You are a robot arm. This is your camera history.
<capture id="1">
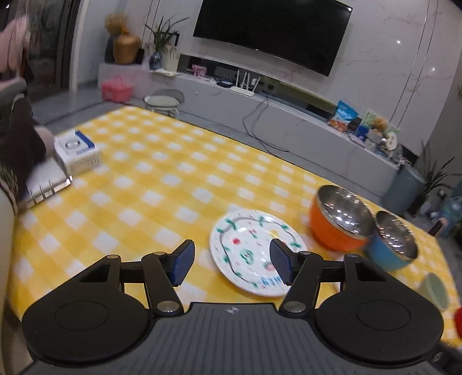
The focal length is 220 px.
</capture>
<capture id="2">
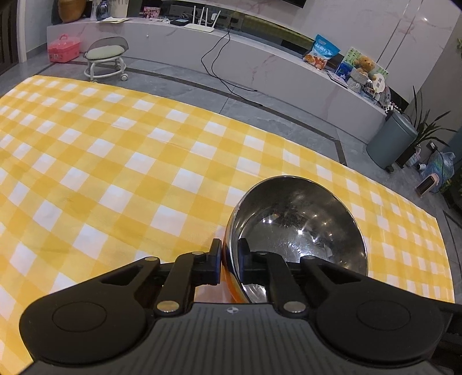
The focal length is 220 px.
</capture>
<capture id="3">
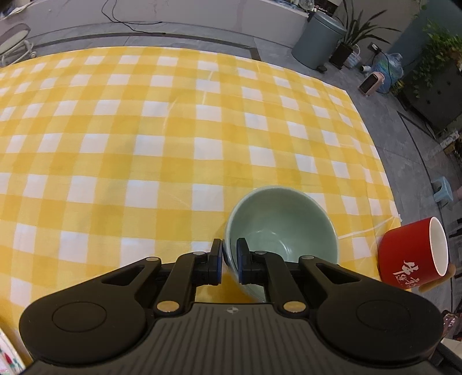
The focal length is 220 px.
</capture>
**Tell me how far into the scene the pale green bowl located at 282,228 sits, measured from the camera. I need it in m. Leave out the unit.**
0.18

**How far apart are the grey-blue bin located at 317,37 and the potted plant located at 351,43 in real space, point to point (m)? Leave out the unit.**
0.56

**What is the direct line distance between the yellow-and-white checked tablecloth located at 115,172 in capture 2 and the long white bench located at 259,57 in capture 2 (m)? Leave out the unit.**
1.28

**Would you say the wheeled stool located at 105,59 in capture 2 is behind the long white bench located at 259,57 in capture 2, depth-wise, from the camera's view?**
No.

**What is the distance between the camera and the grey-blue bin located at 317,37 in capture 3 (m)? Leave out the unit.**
1.00

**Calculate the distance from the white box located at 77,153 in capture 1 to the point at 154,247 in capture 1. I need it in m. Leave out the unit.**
0.22

